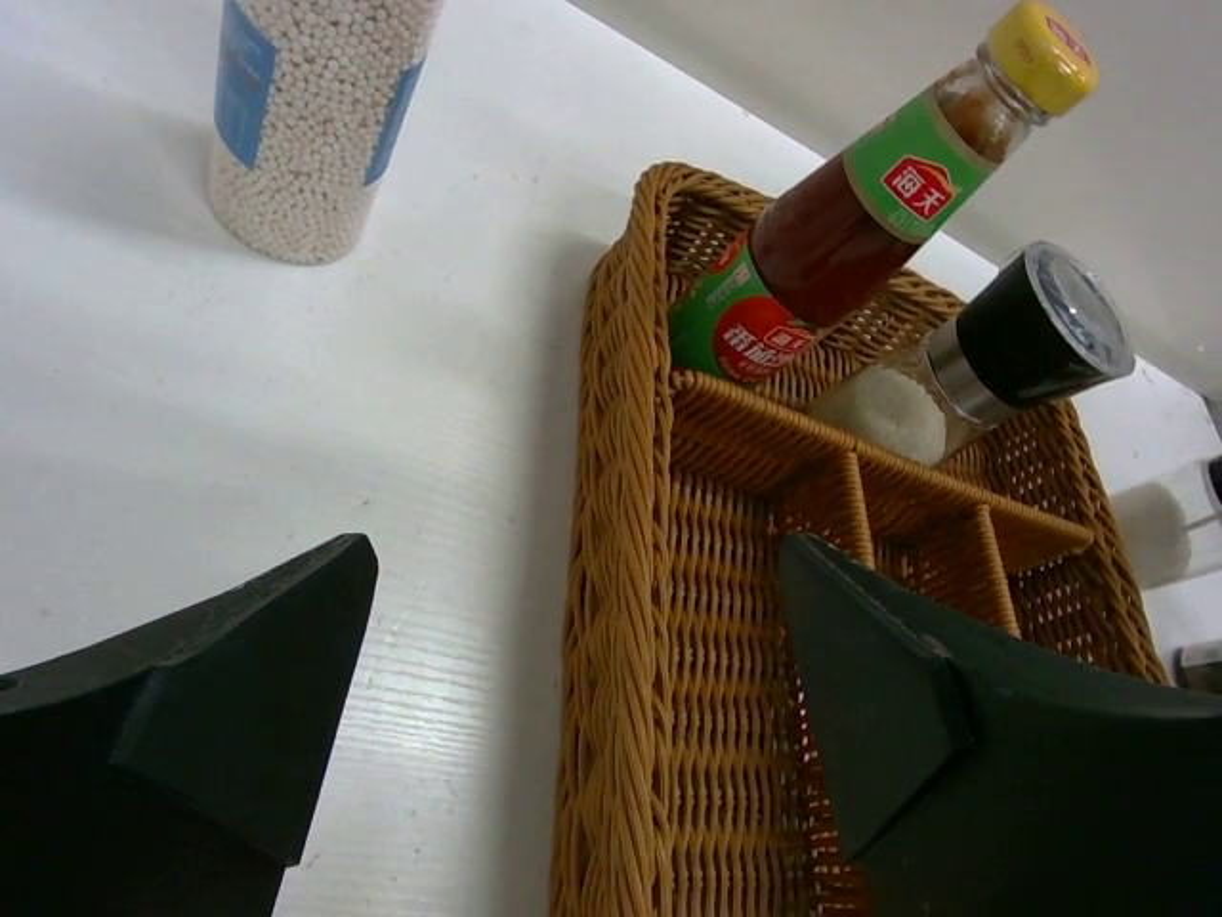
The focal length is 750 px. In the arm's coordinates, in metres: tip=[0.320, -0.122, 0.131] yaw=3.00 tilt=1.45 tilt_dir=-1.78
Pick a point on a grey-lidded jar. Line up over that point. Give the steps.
Grey-lidded jar: pixel (1003, 344)
Spot straight below the gripper: (395, 689)
Offset right in the image ≈ 0.186 m
Offset up in the image ≈ 0.128 m
Image right, in the arm's axes = (cos(yaw), sin(yaw)) = (cos(3.00), sin(3.00)) = (-0.990, 0.141)
Image up, in the arm's axes = (-sin(yaw), cos(yaw)) = (-0.141, -0.990)
Move = offset right × image right + offset up × image up = 0.186 × (-0.990, 0.141) + 0.128 × (-0.141, -0.990) = (-0.202, -0.100) m
New position = tip + move = (0.320, -0.122) + (-0.202, -0.100) = (0.118, -0.222) m
Length of the move = √((-0.202)² + (-0.100)²) = 0.225 m
Lined up before moving (within 0.02 m)? 0.225 ≥ 0.02, so no
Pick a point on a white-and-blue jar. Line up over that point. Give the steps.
White-and-blue jar: pixel (316, 115)
Spot straight below the gripper: (395, 689)
Offset right in the image ≈ -0.070 m
Offset up in the image ≈ 0.150 m
Image right, in the arm's axes = (cos(yaw), sin(yaw)) = (cos(3.00), sin(3.00)) = (-0.990, 0.141)
Image up, in the arm's axes = (-sin(yaw), cos(yaw)) = (-0.141, -0.990)
Move = offset right × image right + offset up × image up = -0.070 × (-0.990, 0.141) + 0.150 × (-0.141, -0.990) = (0.048, -0.158) m
New position = tip + move = (0.320, -0.122) + (0.048, -0.158) = (0.368, -0.280) m
Length of the move = √(0.048² + (-0.158)²) = 0.165 m
Lined up before moving (within 0.02 m)? 0.165 ≥ 0.02, so no
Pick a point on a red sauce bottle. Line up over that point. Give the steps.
Red sauce bottle: pixel (841, 211)
Spot straight below the gripper: (395, 689)
Offset right in the image ≈ 0.091 m
Offset up in the image ≈ 0.140 m
Image right, in the arm's axes = (cos(yaw), sin(yaw)) = (cos(3.00), sin(3.00)) = (-0.990, 0.141)
Image up, in the arm's axes = (-sin(yaw), cos(yaw)) = (-0.141, -0.990)
Move = offset right × image right + offset up × image up = 0.091 × (-0.990, 0.141) + 0.140 × (-0.141, -0.990) = (-0.110, -0.126) m
New position = tip + move = (0.320, -0.122) + (-0.110, -0.126) = (0.210, -0.248) m
Length of the move = √((-0.110)² + (-0.126)²) = 0.167 m
Lined up before moving (within 0.02 m)? 0.167 ≥ 0.02, so no
